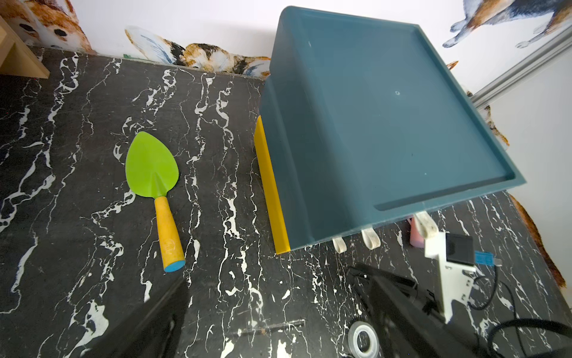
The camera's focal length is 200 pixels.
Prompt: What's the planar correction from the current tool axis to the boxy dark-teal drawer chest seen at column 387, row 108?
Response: 3.7 in to the right, then 2.2 in up

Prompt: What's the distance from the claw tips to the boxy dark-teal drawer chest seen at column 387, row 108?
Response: 6.4 in

